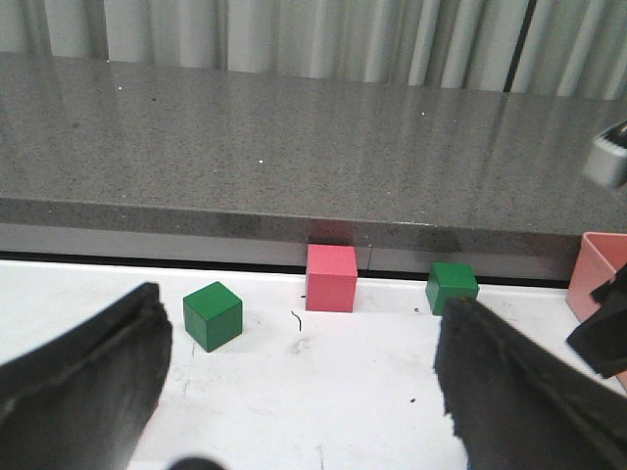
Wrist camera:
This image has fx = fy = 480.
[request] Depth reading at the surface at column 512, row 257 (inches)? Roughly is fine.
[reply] 25 inches.
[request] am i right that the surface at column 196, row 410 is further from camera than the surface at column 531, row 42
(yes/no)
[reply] No.
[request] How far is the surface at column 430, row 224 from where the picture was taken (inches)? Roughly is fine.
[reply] 24 inches.
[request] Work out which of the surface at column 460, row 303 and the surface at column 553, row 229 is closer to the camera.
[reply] The surface at column 460, row 303.
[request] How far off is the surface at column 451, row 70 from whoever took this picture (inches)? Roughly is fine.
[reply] 46 inches.
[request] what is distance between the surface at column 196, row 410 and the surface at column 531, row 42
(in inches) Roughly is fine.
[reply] 42 inches.
